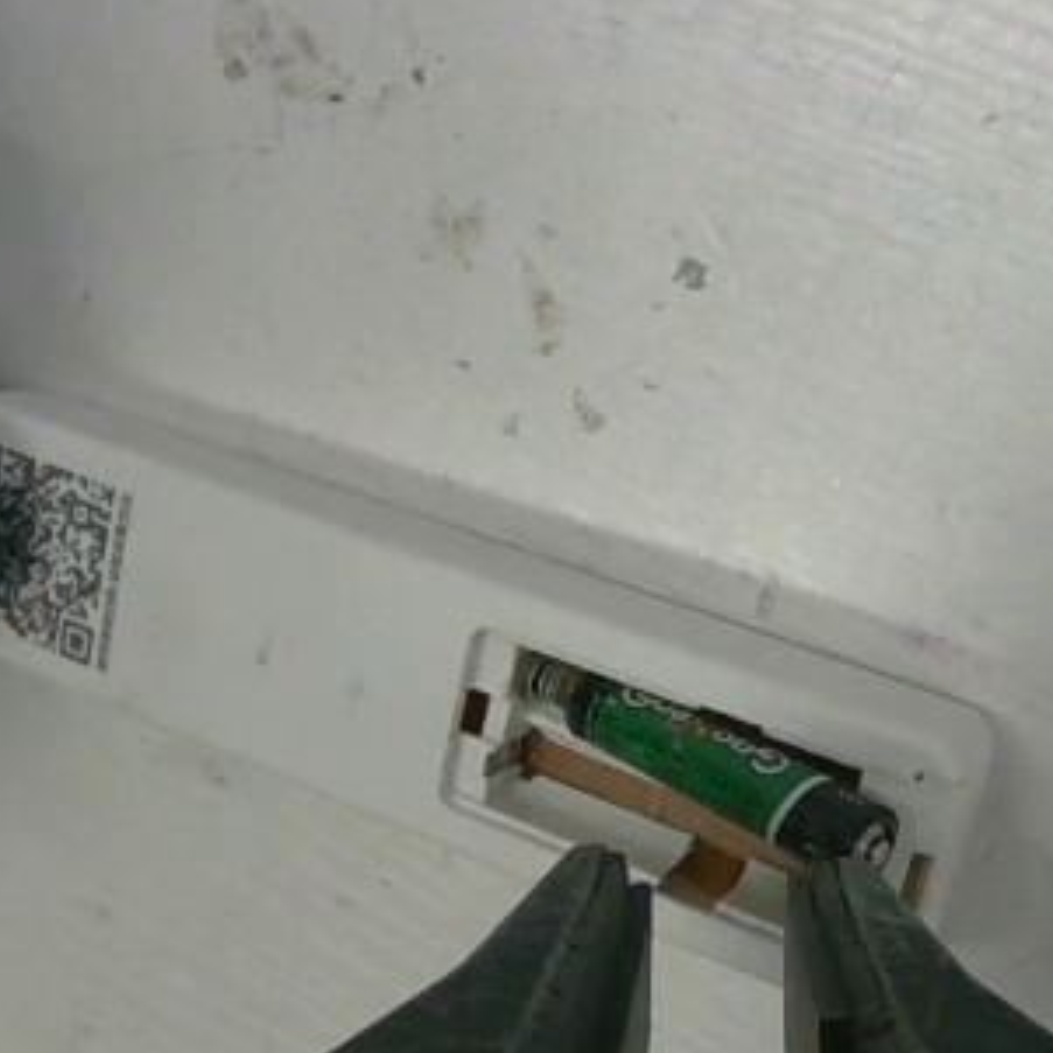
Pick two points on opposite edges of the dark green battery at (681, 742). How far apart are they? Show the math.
Physical size ≈ 4.9 cm
Edges: (537, 665), (892, 856)
Apparent size = √((892 - 537)² + (856 - 665)²) = 403 px
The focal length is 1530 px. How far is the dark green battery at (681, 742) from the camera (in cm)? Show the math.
Distance = focal length × physical size / apparent size = 1530 × 4.9 / 403 = 18.6 cm
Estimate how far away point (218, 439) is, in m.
0.215
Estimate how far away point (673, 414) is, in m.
0.192
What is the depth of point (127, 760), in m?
0.231
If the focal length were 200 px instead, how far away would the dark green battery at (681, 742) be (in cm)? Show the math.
Distance = focal length × physical size / apparent size = 200 × 4.9 / 403 = 2.4 cm
